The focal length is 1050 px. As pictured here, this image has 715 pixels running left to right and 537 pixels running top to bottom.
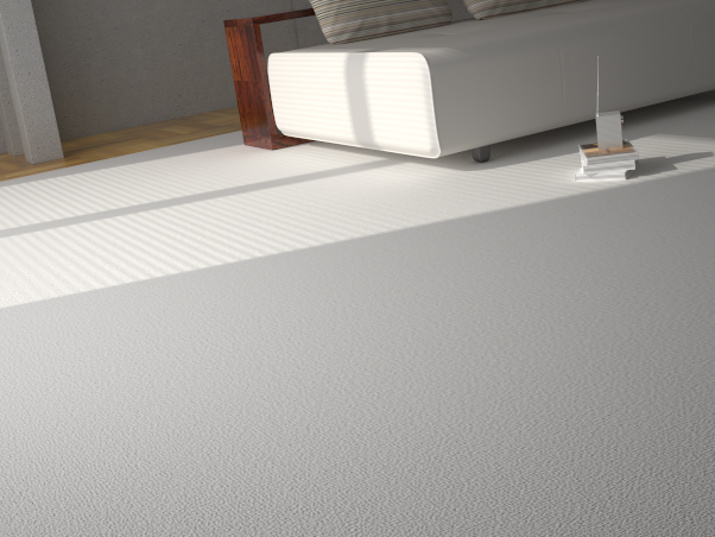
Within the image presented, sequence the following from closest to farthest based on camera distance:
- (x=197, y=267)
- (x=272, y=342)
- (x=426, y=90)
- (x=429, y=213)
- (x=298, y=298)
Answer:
(x=272, y=342)
(x=298, y=298)
(x=197, y=267)
(x=429, y=213)
(x=426, y=90)

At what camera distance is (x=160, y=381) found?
2.52 meters

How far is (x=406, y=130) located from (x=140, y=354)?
81.4 inches

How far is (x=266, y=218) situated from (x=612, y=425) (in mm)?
2335

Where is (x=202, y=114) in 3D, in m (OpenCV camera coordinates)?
(-1.17, -1.16, 7.87)

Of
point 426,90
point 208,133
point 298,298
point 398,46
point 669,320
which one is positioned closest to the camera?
point 669,320

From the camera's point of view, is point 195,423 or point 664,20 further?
point 664,20

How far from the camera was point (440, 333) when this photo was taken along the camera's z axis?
2.58m

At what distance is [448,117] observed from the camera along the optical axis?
170 inches

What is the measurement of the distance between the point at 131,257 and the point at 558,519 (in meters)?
2.43

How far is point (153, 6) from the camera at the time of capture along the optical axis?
7.66 meters

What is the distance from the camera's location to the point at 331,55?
4940 millimetres

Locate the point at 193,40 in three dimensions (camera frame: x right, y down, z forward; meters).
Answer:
(-1.24, -1.71, 7.84)

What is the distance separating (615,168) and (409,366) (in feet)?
5.92

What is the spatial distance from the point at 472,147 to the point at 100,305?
1.87m

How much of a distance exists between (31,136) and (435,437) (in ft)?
16.7

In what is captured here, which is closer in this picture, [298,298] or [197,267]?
[298,298]

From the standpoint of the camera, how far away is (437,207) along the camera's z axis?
3.87m

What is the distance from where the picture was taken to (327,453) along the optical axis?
79.7 inches

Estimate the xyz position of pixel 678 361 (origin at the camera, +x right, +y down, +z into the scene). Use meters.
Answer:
(0.67, 0.19, 2.21)

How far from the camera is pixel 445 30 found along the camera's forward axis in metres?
5.40

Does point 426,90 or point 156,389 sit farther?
point 426,90

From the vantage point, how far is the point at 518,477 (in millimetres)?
1831
